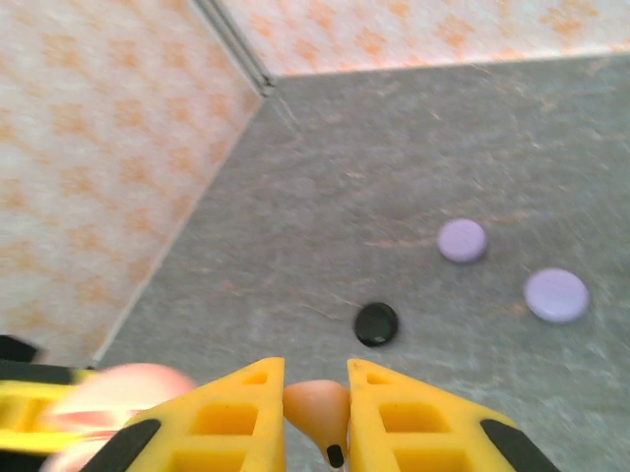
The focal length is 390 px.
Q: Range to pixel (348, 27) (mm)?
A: Around 638mm.
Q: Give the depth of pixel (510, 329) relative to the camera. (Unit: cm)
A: Around 36.0cm.
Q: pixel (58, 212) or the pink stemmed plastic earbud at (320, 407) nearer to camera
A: The pink stemmed plastic earbud at (320, 407), it seems.
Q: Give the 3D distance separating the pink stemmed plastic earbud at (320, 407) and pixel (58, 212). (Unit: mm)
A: Estimated: 663mm.
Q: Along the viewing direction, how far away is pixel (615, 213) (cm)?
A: The depth is 36.9cm.
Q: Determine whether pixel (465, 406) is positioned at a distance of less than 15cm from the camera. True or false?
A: true
